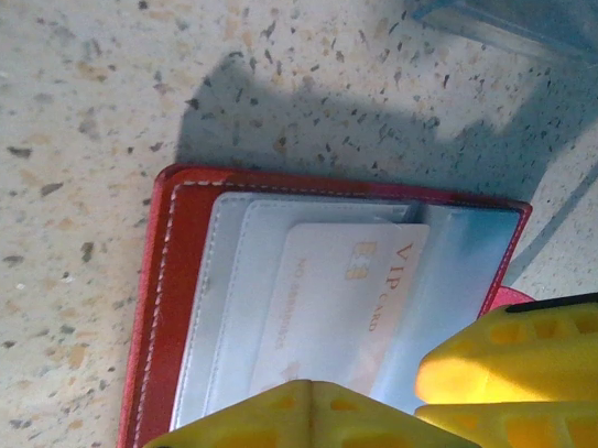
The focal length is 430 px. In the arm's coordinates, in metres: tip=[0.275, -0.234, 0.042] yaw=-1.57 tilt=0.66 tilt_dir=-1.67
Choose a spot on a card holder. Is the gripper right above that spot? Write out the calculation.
Card holder: pixel (162, 292)
Spot straight below the gripper: (253, 342)
Gap right in the picture ≈ -0.019 m
Gap up in the picture ≈ 0.023 m
Picture right, in the arm's axes = (cos(yaw), sin(yaw)) = (cos(-1.57), sin(-1.57)) = (0.001, -1.000)
Picture up, in the arm's axes = (-sin(yaw), cos(yaw)) = (1.000, 0.001)
Move = gap right * picture right + gap up * picture up = -0.019 * (0.001, -1.000) + 0.023 * (1.000, 0.001) = (0.023, 0.019) m
New position = tip + move = (0.275, -0.234) + (0.023, 0.019) = (0.298, -0.215) m
Length of the move = sqrt(0.023^2 + 0.019^2) = 0.030 m
Lined up (within 0.02 m)? 0.030 >= 0.02, so no
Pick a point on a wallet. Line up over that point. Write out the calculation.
Wallet: pixel (155, 314)
Spot straight below the gripper: (253, 342)
Gap right in the picture ≈ -0.022 m
Gap up in the picture ≈ 0.018 m
Picture right, in the arm's axes = (cos(yaw), sin(yaw)) = (cos(-1.57), sin(-1.57)) = (0.001, -1.000)
Picture up, in the arm's axes = (-sin(yaw), cos(yaw)) = (1.000, 0.001)
Move = gap right * picture right + gap up * picture up = -0.022 * (0.001, -1.000) + 0.018 * (1.000, 0.001) = (0.018, 0.022) m
New position = tip + move = (0.275, -0.234) + (0.018, 0.022) = (0.293, -0.212) m
Length of the move = sqrt(0.018^2 + 0.022^2) = 0.028 m
Lined up before moving (within 0.02 m)? 0.028 >= 0.02, so no
